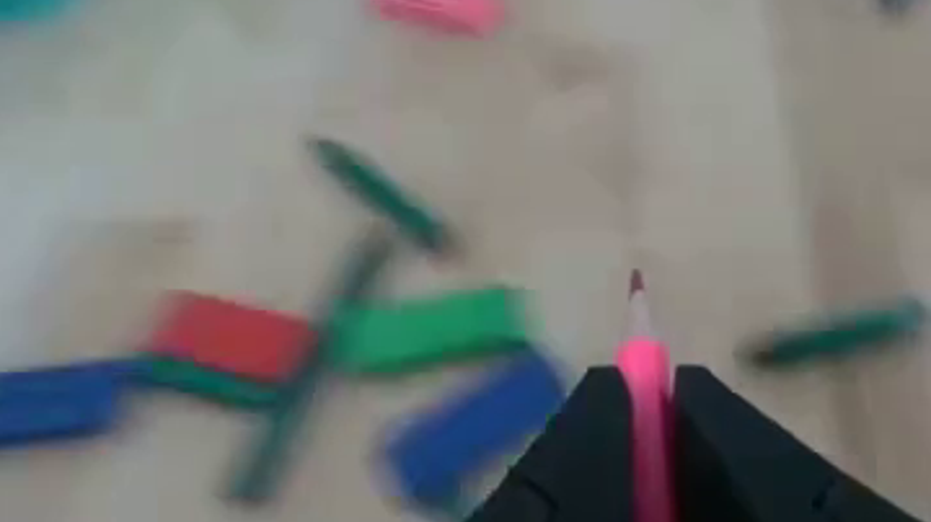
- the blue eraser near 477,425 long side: 1.9 in
